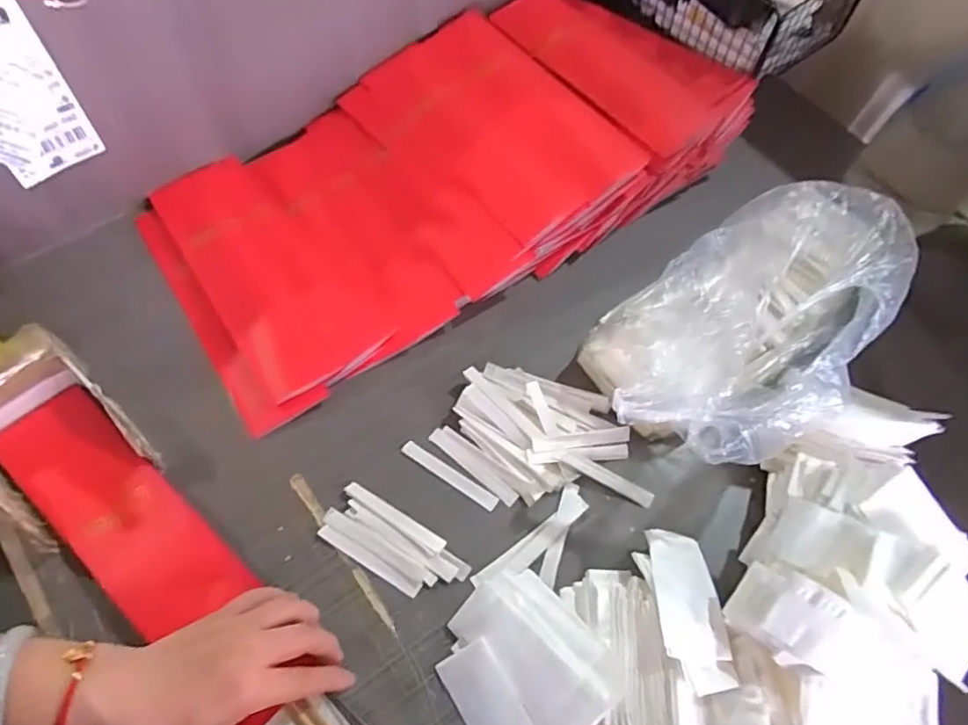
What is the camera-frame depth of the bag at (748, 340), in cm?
47.9
